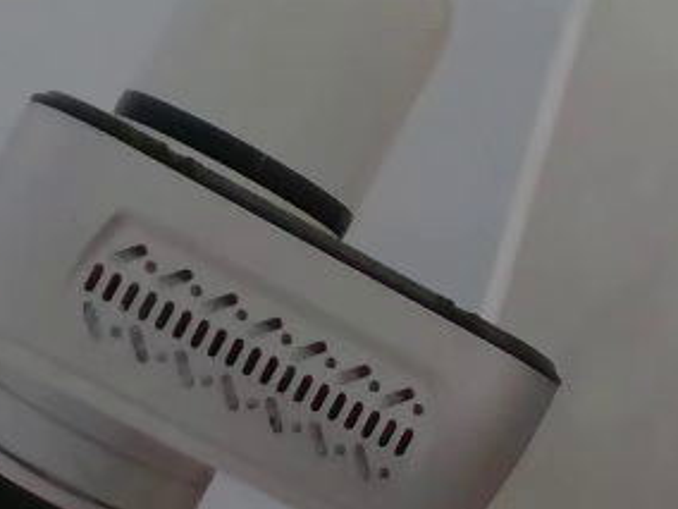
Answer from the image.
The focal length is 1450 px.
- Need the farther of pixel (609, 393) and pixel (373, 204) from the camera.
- pixel (609, 393)
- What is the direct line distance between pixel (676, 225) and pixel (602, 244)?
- about 0.10m
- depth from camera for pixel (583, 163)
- about 1.90m
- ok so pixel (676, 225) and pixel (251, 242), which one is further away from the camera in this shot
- pixel (676, 225)
